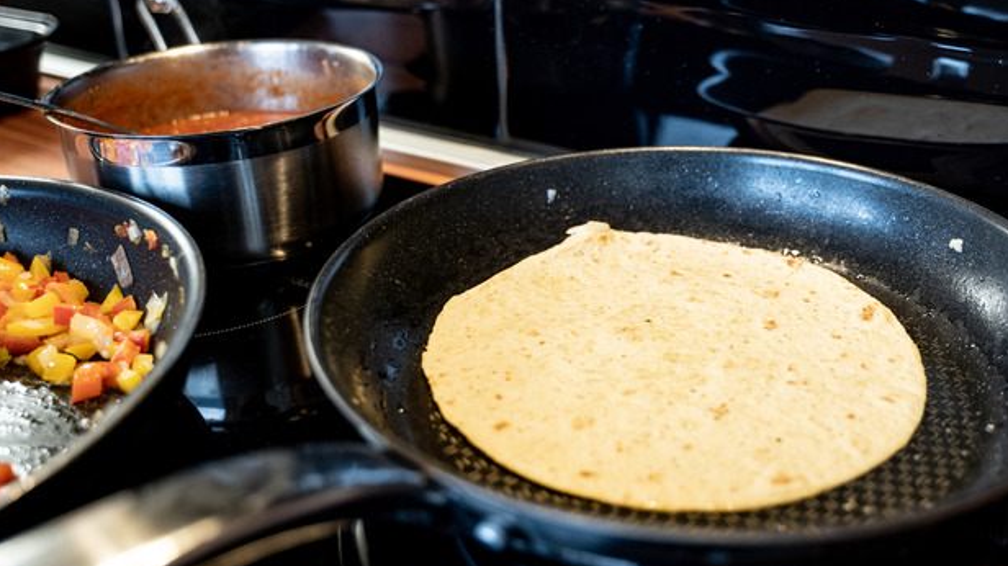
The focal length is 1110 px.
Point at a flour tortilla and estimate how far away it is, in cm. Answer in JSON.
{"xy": [673, 370], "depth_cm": 38.7}
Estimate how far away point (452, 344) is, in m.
0.40
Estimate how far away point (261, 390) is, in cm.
39.2
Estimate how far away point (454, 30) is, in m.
0.53
